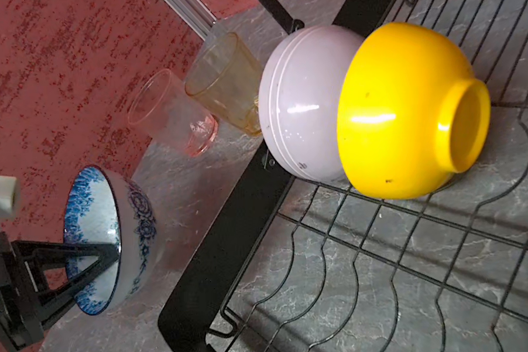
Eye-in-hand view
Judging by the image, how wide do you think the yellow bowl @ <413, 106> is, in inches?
3.7 inches.
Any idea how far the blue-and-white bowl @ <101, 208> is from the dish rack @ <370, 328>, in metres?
0.272 metres.
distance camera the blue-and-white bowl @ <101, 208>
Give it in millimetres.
373 millimetres.
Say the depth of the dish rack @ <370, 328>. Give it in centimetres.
27.9 centimetres.
